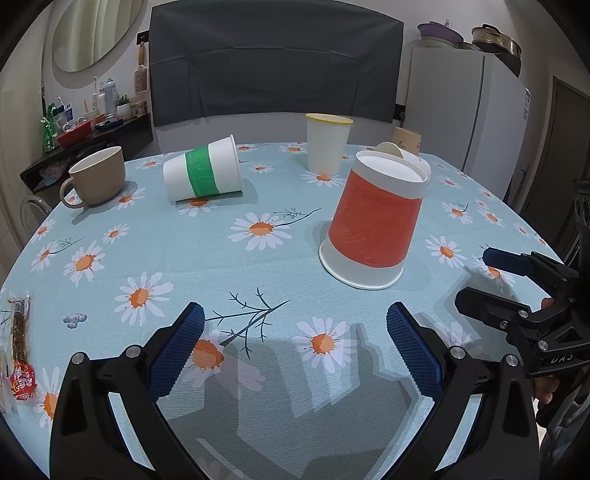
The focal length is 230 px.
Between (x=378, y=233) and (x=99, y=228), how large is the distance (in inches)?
12.07

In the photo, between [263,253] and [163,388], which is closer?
[163,388]

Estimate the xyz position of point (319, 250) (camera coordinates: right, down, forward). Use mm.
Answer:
(22, 8, 199)

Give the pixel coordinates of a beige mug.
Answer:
(97, 181)

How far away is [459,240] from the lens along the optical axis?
0.233m

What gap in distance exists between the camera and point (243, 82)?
75.0cm

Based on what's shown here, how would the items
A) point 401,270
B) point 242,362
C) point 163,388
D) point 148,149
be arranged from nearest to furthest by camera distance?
point 163,388 < point 242,362 < point 401,270 < point 148,149

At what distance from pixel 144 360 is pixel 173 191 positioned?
8.64 inches

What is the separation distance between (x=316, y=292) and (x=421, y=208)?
0.219 meters

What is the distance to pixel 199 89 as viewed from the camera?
0.724 metres

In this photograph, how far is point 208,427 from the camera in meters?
0.085

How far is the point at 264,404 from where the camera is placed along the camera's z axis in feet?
0.331

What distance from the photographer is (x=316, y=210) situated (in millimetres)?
258

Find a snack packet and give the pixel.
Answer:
(20, 351)

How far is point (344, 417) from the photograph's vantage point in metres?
0.096

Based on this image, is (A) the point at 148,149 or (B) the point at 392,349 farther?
(A) the point at 148,149

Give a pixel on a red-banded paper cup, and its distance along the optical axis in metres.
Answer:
[374, 222], 0.141 metres

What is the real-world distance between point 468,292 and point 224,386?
0.507 ft

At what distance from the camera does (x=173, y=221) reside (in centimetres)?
22.5

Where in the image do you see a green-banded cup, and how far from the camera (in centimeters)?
(202, 174), 23.0 centimeters

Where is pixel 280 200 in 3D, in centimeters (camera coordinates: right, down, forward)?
(-1.7, -4.9, 27.0)
